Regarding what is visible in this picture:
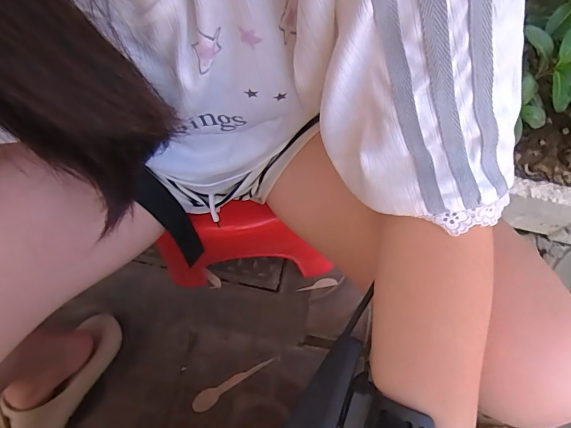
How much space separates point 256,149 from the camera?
0.378 metres

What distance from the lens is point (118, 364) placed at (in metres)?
0.732

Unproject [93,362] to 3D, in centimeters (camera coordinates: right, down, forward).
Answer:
(-30.2, 23.4, 66.1)

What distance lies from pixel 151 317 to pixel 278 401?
0.275 meters

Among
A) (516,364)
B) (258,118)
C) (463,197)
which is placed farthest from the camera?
(258,118)

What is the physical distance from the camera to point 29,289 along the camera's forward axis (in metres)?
0.363

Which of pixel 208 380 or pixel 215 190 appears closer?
pixel 215 190

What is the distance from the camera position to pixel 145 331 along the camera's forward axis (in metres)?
0.751

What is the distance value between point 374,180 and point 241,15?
0.394ft

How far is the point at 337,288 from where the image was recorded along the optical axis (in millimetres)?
744

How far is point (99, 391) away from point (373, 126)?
702mm

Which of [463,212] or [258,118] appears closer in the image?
[463,212]

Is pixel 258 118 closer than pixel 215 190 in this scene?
Yes

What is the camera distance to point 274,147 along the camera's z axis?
37.5 cm

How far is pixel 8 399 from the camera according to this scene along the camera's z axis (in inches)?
24.28

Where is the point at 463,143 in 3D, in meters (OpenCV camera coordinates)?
(0.096, -0.038, 0.205)

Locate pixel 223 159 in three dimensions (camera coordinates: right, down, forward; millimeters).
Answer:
(-58, -53, 382)

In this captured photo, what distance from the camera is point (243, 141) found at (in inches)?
14.66

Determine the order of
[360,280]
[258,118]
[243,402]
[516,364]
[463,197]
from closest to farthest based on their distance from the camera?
[463,197] < [516,364] < [258,118] < [360,280] < [243,402]

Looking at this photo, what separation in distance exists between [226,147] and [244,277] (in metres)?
0.437

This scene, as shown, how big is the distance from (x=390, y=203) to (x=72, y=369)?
24.07 inches

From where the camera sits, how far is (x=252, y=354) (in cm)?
72.1

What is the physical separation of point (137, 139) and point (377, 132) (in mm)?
145
